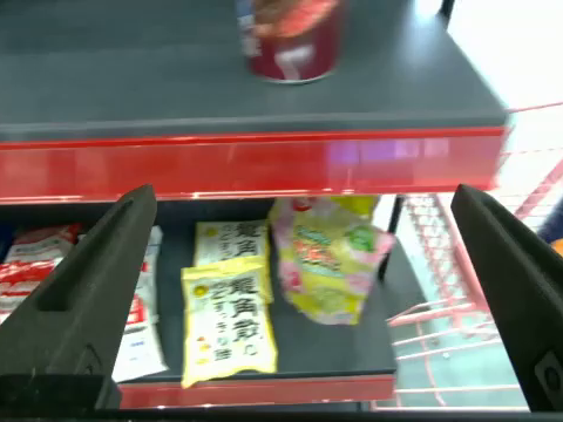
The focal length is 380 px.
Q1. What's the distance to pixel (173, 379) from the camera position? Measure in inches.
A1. That's 19.9 inches.

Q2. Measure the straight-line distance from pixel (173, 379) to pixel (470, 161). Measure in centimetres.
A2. The distance is about 45.9 centimetres.

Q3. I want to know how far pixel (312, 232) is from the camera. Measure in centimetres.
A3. 48.4 centimetres, roughly.

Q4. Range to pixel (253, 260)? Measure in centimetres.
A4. That's 60.7 centimetres.

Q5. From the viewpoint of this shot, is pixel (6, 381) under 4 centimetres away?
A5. No

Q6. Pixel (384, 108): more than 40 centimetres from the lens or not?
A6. No

